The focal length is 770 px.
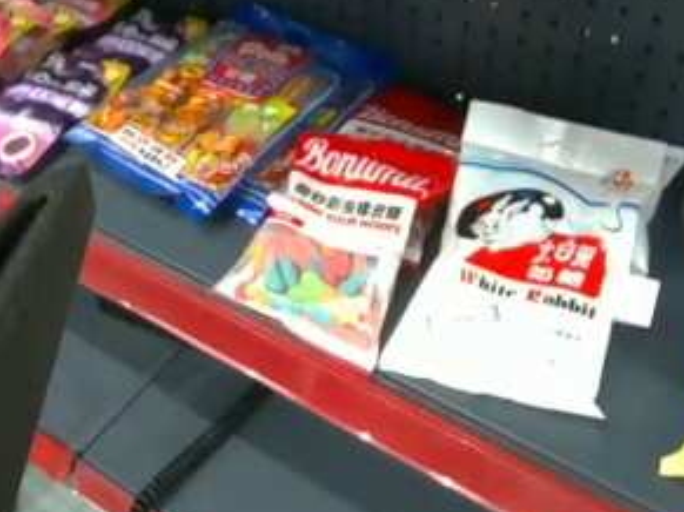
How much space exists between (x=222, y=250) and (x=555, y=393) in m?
0.252

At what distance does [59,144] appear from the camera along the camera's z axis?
2.102 ft

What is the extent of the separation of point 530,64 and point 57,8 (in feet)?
1.565

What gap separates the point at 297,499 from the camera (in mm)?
848

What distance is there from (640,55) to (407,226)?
223 mm

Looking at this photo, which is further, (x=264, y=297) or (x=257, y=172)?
(x=257, y=172)

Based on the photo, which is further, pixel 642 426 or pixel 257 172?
pixel 257 172

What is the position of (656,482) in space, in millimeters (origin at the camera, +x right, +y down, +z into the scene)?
(180, 129, 450)

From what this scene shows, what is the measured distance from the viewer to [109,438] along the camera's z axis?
35.63 inches

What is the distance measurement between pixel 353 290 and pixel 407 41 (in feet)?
0.871

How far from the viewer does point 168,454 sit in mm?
888

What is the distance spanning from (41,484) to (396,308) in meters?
0.655

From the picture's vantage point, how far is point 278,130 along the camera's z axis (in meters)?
0.617

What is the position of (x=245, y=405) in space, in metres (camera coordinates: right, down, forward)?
(-0.112, 0.175, 0.915)

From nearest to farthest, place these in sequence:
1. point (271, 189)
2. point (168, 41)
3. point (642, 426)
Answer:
1. point (642, 426)
2. point (271, 189)
3. point (168, 41)

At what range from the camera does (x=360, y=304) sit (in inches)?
20.00

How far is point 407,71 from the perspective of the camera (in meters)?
0.688

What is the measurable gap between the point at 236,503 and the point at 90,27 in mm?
528

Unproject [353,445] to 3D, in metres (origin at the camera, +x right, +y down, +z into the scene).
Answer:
(0.014, 0.213, 0.882)

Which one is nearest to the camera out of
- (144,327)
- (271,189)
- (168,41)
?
(271,189)

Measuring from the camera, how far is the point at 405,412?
0.482 metres

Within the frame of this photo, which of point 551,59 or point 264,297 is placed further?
point 551,59

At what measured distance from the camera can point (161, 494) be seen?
856 millimetres
